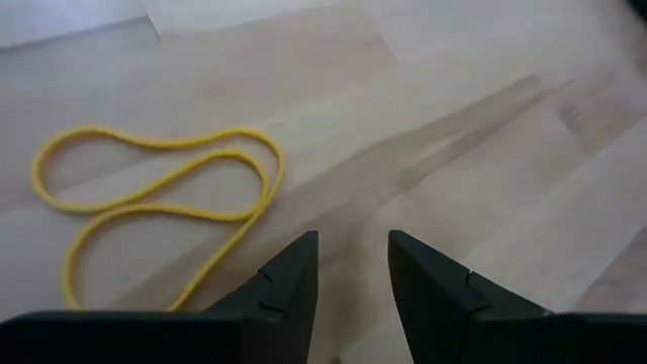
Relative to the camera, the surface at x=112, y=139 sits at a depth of 110 mm.
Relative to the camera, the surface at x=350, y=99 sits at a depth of 146 mm.
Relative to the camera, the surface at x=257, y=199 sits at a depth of 118 mm.
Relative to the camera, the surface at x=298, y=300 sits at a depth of 67 mm.
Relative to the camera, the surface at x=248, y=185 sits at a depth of 119 mm.
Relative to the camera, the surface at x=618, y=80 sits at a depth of 217 mm.
